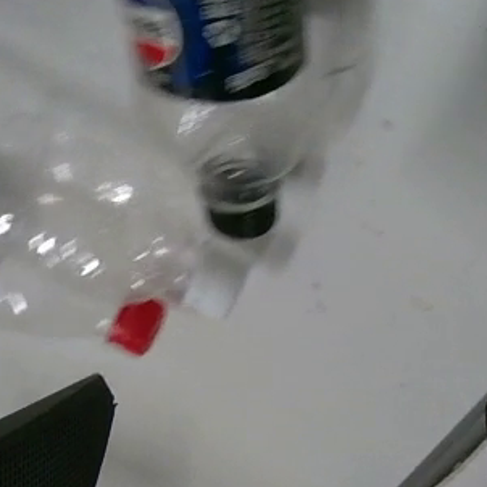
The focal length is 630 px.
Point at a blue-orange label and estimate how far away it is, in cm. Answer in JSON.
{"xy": [215, 20], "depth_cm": 17.5}
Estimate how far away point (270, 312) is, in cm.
35.6
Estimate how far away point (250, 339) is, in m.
0.379
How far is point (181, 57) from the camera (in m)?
0.181
